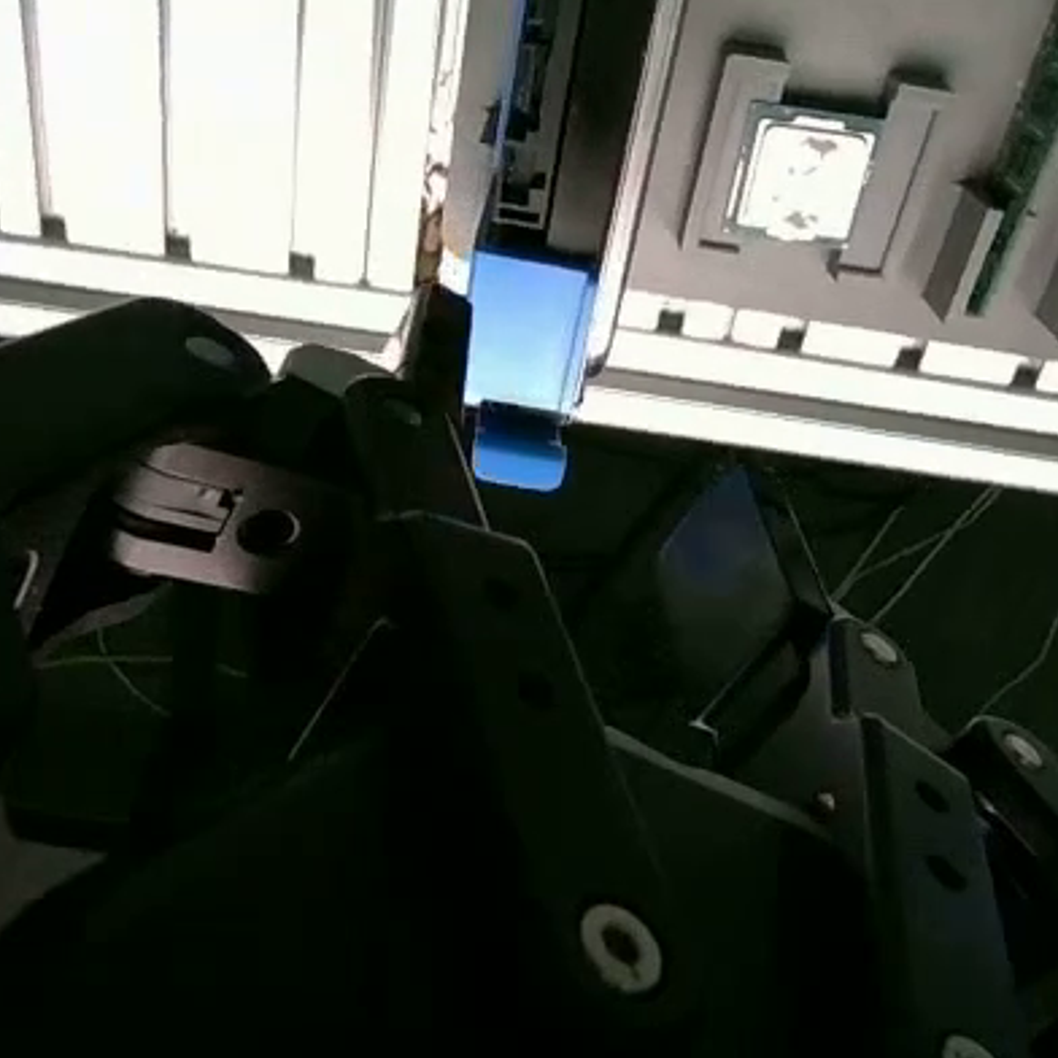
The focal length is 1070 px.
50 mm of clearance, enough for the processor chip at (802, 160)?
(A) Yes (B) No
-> (A)
